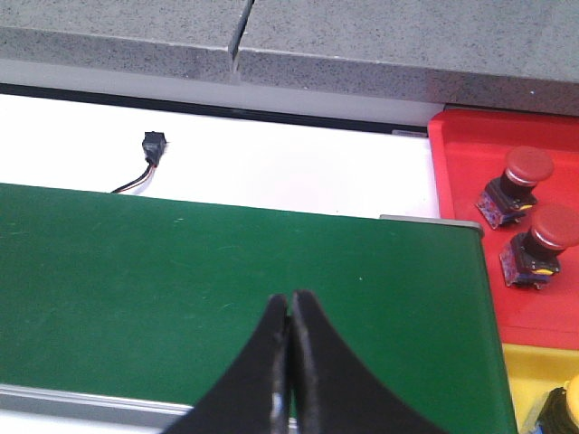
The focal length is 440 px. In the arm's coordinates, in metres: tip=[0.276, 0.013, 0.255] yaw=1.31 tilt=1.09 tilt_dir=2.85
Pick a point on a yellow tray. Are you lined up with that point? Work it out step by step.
Yellow tray: at (537, 370)
Spot straight below the gripper: below the picture
Error right in the picture ≈ 0.189 m
Error up in the picture ≈ 0.073 m
Picture right, in the arm's axes = (cos(yaw), sin(yaw)) = (cos(1.31), sin(1.31)) = (0.258, 0.966)
Picture up, in the arm's axes = (-sin(yaw), cos(yaw)) = (-0.966, 0.258)
Move = error right · picture right + error up · picture up = 0.189 · (0.258, 0.966) + 0.073 · (-0.966, 0.258) = (-0.022, 0.201) m
New position = tip + move = (0.276, 0.013) + (-0.022, 0.201) = (0.254, 0.214) m
Length of the move = √((-0.022)² + 0.201²) = 0.202 m
Lined up (within 0.02 m)? 0.202 ≥ 0.02, so no
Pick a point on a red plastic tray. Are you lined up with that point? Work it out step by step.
Red plastic tray: at (471, 142)
Spot straight below the gripper: below the picture
Error right in the picture ≈ 0.205 m
Error up in the picture ≈ 0.315 m
Picture right, in the arm's axes = (cos(yaw), sin(yaw)) = (cos(1.31), sin(1.31)) = (0.258, 0.966)
Picture up, in the arm's axes = (-sin(yaw), cos(yaw)) = (-0.966, 0.258)
Move = error right · picture right + error up · picture up = 0.205 · (0.258, 0.966) + 0.315 · (-0.966, 0.258) = (-0.251, 0.279) m
New position = tip + move = (0.276, 0.013) + (-0.251, 0.279) = (0.025, 0.292) m
Length of the move = √((-0.251)² + 0.279²) = 0.375 m
Lined up (within 0.02 m)? 0.375 ≥ 0.02, so no
